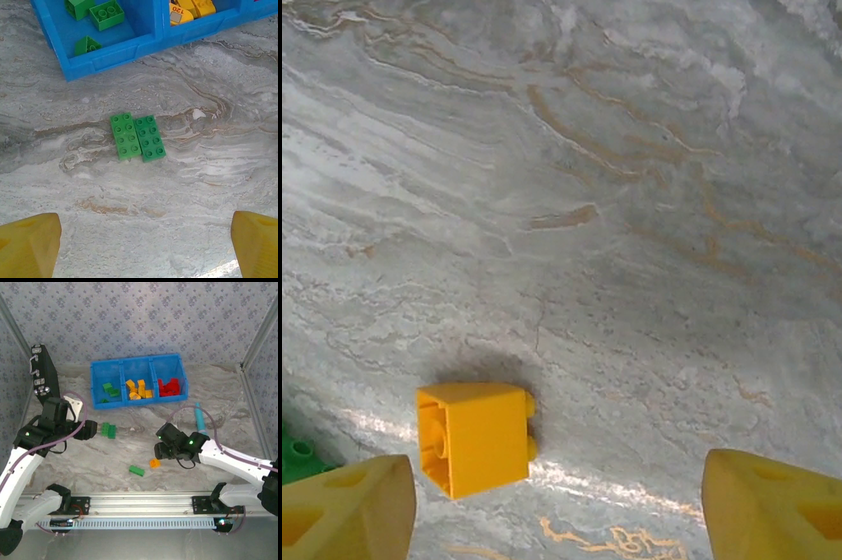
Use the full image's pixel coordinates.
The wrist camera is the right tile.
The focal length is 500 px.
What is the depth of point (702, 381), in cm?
17.5
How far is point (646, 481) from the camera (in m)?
0.179
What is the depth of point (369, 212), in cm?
19.3
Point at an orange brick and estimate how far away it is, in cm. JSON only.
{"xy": [473, 437], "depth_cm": 16.1}
